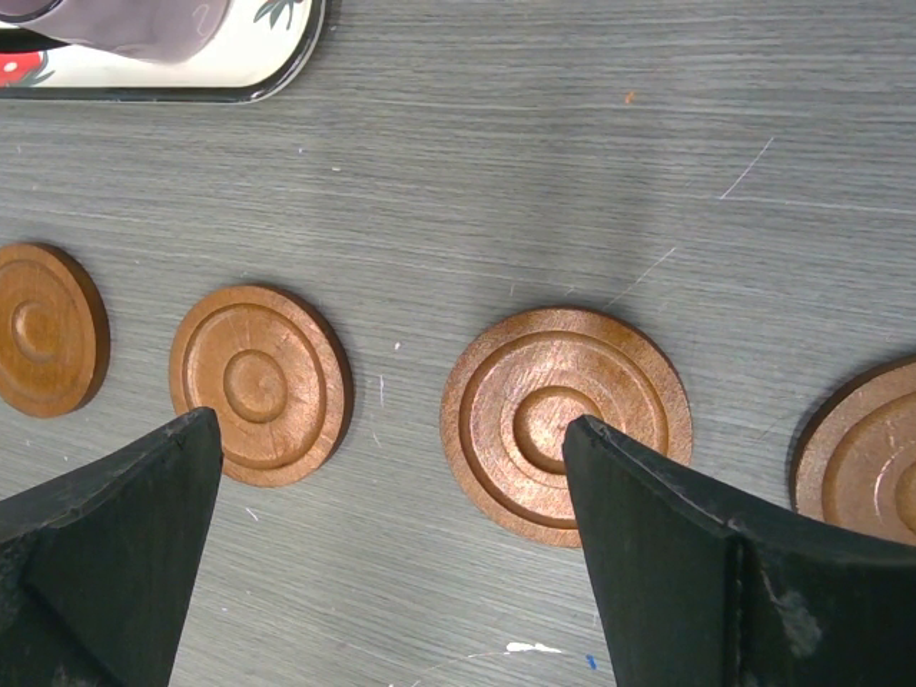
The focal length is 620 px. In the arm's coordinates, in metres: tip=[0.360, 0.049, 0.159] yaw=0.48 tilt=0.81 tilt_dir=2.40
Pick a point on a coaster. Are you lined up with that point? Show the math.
Coaster: at (560, 365)
Where the gripper would land if it went straight down: (501, 355)
Offset right in the image ≈ 0.026 m
Offset up in the image ≈ -0.004 m
Image right, in the arm's axes = (cos(yaw), sin(yaw)) = (cos(0.48), sin(0.48)) = (0.887, 0.462)
Image up, in the arm's axes = (-sin(yaw), cos(yaw)) = (-0.462, 0.887)
Move = offset right × image right + offset up × image up = 0.026 × (0.887, 0.462) + (-0.004) × (-0.462, 0.887) = (0.025, 0.008) m
New position = tip + move = (0.360, 0.049) + (0.025, 0.008) = (0.385, 0.057) m
Distance to move = √(0.025² + 0.008²) = 0.026 m
Lined up (within 0.02 m)? 0.026 ≥ 0.02, so no
